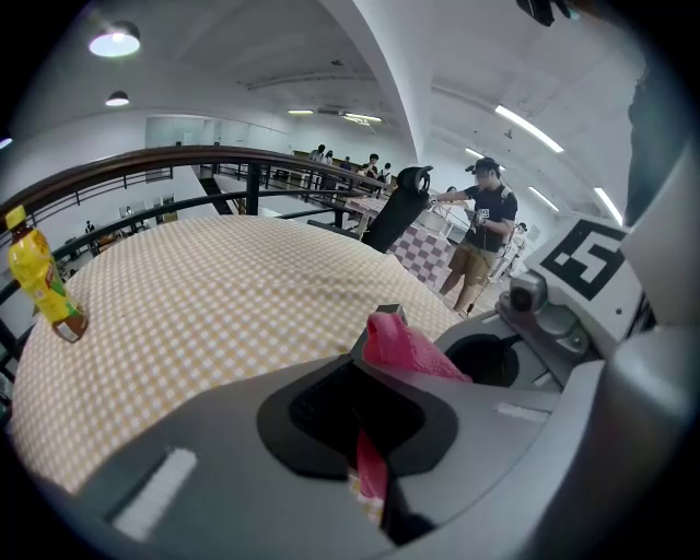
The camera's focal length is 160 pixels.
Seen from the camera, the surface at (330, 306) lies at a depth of 308 mm.
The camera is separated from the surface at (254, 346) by 205 mm.
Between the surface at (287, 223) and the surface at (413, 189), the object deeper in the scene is the surface at (413, 189).
